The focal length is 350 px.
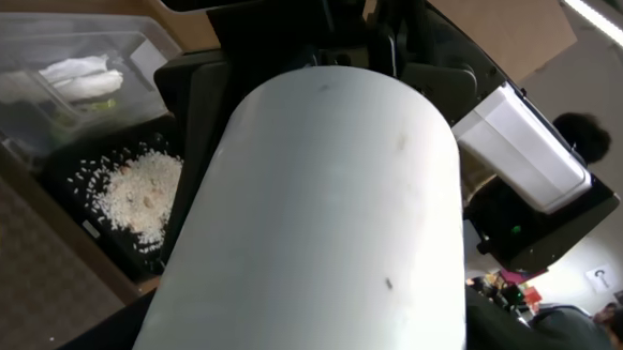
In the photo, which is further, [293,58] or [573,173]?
[573,173]

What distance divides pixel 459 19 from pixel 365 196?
94.7cm

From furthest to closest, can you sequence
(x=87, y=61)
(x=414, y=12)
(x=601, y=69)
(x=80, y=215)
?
1. (x=601, y=69)
2. (x=87, y=61)
3. (x=80, y=215)
4. (x=414, y=12)

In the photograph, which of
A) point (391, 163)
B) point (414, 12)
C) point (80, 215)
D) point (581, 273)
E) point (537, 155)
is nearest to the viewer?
point (391, 163)

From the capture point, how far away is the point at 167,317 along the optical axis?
6.5cm

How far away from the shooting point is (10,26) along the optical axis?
0.368 metres

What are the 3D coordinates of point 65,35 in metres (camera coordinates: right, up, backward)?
(-0.324, 0.184, -0.458)

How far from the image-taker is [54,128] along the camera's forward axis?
430 mm

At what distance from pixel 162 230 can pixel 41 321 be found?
190 mm

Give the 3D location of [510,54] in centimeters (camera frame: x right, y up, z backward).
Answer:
(50.4, 30.6, -86.7)

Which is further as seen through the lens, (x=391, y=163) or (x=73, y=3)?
(x=73, y=3)

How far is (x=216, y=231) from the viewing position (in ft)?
0.236

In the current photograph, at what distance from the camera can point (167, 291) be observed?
0.070 m

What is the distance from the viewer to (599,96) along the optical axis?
11.044 feet

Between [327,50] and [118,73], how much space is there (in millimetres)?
552

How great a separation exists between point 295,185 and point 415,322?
0.034 meters

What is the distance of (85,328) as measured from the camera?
0.351m

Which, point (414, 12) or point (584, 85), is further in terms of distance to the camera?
point (584, 85)

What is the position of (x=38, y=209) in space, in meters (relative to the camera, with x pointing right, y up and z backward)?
(-0.295, -0.037, -0.376)

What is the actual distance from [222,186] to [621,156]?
4.576m

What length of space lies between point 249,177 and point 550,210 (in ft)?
1.137

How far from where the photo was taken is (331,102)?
8.3cm

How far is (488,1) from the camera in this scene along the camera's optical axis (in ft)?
2.744
